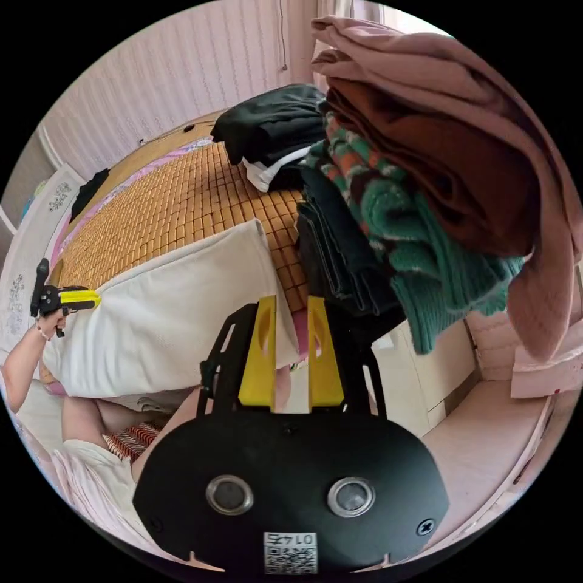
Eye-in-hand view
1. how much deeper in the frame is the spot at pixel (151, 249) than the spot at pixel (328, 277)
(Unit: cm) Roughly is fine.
about 12 centimetres
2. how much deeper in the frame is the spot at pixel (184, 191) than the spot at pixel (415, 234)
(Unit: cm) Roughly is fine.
about 27 centimetres
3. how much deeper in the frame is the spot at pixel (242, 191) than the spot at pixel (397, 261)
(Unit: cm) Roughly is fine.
about 23 centimetres
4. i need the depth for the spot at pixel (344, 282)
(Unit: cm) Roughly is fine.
about 16 centimetres
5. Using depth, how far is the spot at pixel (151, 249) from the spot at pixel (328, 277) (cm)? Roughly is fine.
about 39 centimetres
